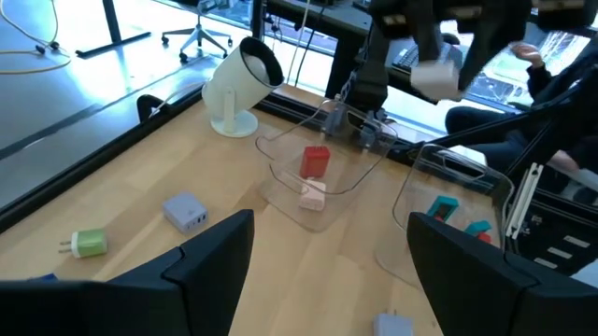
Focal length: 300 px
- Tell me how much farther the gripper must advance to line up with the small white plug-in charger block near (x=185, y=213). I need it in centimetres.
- around 30.6 centimetres
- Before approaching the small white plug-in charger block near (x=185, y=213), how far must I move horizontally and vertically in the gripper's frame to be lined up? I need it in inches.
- left by 7.3 inches, then down by 6.2 inches
